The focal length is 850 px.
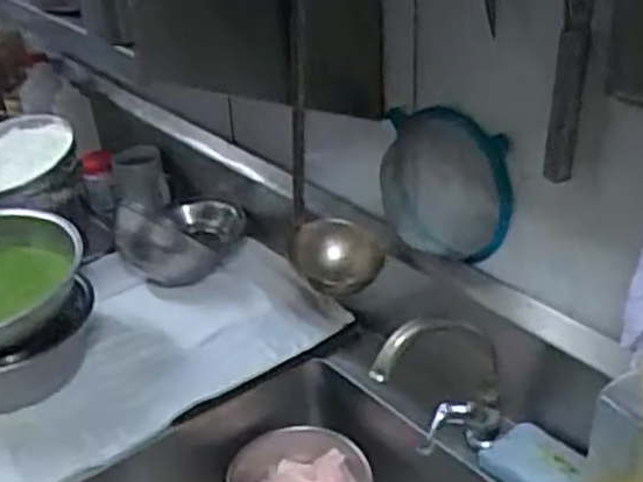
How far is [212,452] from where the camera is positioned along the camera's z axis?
3.805 feet

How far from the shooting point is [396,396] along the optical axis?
104.0 cm

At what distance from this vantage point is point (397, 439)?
44.25 inches

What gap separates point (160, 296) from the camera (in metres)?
1.33

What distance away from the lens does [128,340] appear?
1251 millimetres

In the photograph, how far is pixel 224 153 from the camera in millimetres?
1465

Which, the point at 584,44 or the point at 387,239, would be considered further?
the point at 387,239

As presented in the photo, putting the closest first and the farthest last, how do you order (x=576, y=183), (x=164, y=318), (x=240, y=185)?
(x=576, y=183) < (x=164, y=318) < (x=240, y=185)

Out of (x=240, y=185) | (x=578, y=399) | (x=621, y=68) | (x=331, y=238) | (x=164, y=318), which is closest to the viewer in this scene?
(x=621, y=68)

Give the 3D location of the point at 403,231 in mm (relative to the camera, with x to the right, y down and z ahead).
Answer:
(104, -12, 1086)

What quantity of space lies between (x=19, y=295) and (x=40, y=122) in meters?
0.50

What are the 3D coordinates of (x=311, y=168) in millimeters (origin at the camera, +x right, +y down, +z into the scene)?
(-16, -115, 1358)

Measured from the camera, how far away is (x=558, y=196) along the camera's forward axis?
90.6 centimetres

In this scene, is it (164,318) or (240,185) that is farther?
(240,185)

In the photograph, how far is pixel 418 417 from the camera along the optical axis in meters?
1.04

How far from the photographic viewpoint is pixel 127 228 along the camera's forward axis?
1268 mm

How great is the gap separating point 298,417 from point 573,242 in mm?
450

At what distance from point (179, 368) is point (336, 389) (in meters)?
0.22

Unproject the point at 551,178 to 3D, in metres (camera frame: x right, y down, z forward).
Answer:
(0.237, -0.064, 0.883)

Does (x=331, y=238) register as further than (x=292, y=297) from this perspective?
No

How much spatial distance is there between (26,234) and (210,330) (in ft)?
0.96

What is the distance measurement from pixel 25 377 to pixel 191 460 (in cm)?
25.2

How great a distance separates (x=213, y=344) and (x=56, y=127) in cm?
48.4
